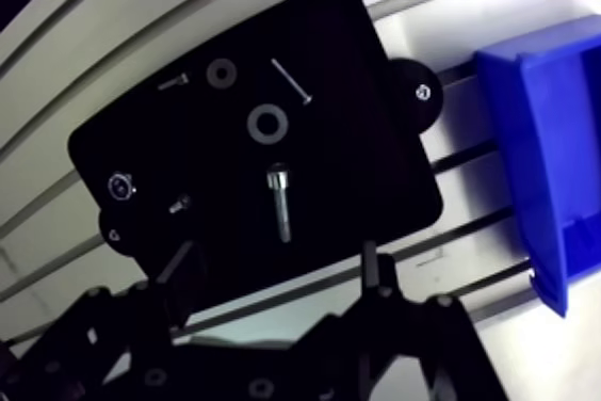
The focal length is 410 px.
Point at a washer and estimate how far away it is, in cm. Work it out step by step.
Position in the image: (266, 138)
Opposite edges: (247, 124), (288, 124)
Span in the image = 288 - 247 = 41 px
Real span ≈ 2.3 cm
Distance = focal length × real span / span in the image = 410 × 2.3 / 41 = 23.0 cm
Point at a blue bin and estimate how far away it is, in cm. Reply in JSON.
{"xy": [587, 80], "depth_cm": 21.8}
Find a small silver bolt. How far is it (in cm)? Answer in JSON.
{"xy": [423, 92], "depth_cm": 21.4}
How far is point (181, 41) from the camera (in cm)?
20.4
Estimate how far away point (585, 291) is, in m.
0.28
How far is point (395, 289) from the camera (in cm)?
13.1
